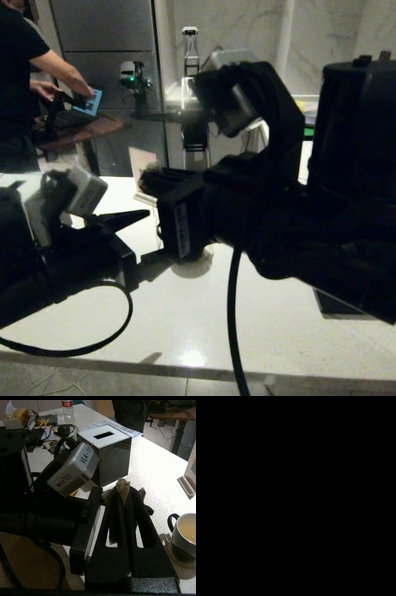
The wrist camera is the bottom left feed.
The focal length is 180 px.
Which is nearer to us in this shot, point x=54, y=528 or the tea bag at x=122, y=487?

the tea bag at x=122, y=487

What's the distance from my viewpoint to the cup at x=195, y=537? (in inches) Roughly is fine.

16 in

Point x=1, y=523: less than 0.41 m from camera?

yep

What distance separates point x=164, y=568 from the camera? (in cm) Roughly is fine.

7 cm

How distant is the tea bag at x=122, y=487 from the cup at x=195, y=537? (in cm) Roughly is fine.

36 cm

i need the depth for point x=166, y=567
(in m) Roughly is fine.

0.07 m

